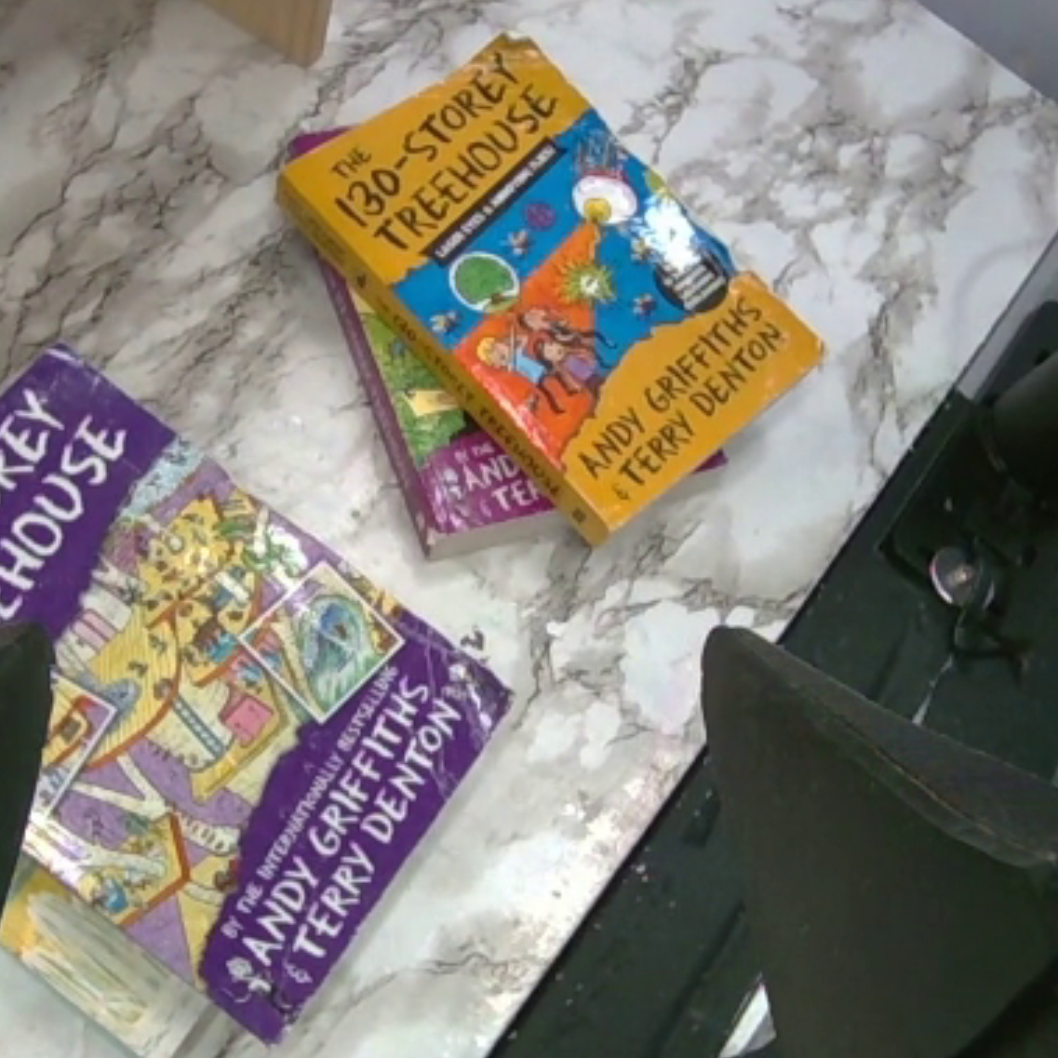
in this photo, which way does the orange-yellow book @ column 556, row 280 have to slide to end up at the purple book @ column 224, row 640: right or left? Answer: left
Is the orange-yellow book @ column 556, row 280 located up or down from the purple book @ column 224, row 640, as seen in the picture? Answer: up
